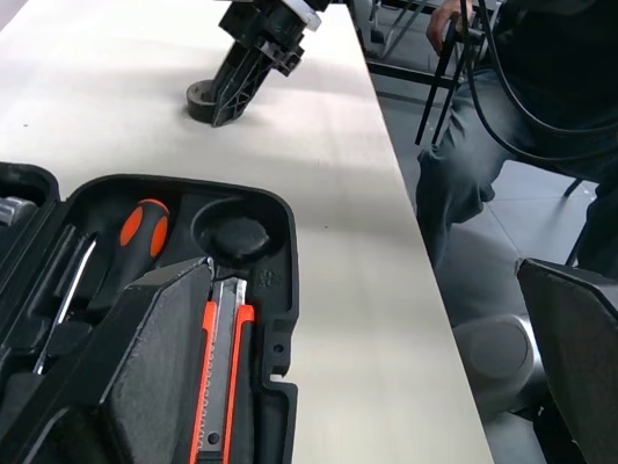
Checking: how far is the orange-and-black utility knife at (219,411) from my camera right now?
20.8 cm or so.
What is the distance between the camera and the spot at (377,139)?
41.6 cm.
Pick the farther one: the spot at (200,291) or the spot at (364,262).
The spot at (364,262) is further away.
